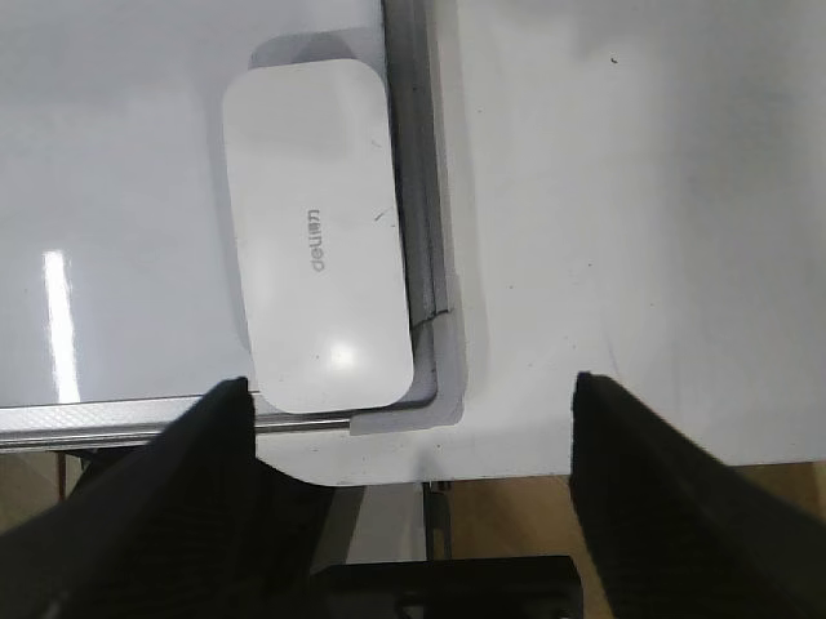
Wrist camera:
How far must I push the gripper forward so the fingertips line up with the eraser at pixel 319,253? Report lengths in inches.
~4.6 in
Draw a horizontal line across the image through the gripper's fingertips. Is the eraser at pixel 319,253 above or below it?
above
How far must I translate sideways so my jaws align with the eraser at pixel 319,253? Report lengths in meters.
0.031 m left
